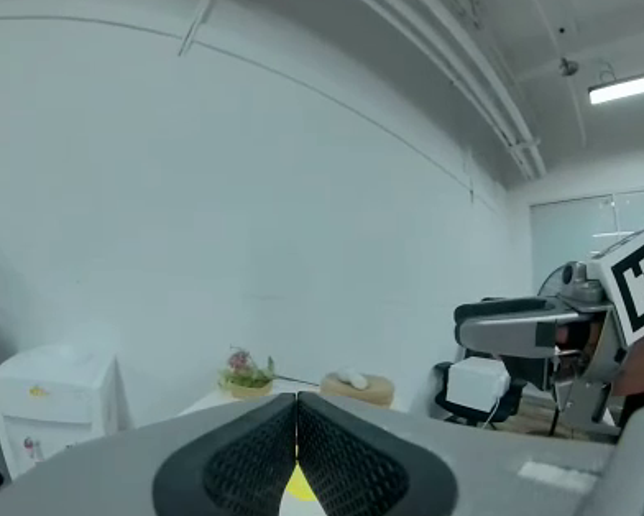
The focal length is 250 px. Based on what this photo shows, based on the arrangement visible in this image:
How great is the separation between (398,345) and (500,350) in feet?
4.629

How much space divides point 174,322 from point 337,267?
0.768m

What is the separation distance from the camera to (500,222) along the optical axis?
2785 millimetres

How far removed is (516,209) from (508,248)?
1.840 feet

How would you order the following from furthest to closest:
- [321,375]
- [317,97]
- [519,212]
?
[519,212]
[317,97]
[321,375]

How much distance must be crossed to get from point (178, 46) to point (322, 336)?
1506 millimetres

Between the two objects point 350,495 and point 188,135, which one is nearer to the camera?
point 350,495

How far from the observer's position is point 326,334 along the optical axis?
1155mm

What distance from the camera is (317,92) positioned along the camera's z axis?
1.236m

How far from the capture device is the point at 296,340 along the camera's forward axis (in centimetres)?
106.1

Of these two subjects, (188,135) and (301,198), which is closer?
(188,135)

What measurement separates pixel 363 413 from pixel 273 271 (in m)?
0.959

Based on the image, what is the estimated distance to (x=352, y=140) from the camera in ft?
4.423

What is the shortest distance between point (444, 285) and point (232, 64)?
1.953 metres

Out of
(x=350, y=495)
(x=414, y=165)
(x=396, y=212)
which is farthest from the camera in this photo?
(x=414, y=165)

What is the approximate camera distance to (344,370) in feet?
2.425

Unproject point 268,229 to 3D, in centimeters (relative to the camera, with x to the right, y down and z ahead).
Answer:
(-22.3, -12.2, 101.8)

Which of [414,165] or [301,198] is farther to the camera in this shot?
[414,165]

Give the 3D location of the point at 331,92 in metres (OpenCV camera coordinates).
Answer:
(0.066, -0.954, 1.291)

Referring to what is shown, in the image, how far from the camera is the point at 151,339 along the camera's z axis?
727 mm

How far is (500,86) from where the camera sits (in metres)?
1.563

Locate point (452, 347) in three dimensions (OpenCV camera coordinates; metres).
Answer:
(1.097, 0.735, 1.893)

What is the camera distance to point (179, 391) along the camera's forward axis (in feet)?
2.499
